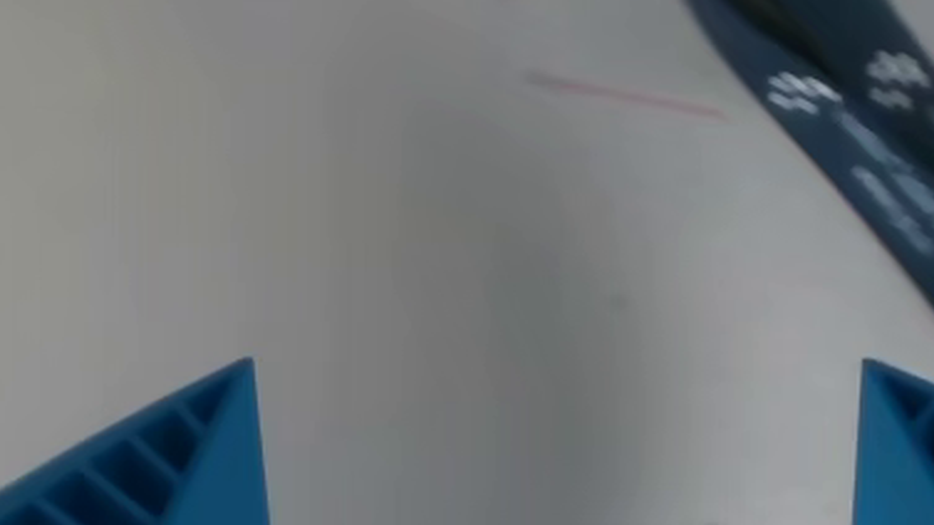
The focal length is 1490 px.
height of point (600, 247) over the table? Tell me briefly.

Relative to the table, the height of point (600, 247) is 0.0 in.

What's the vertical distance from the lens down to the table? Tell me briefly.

The lens's height over the table is 13.1 in.

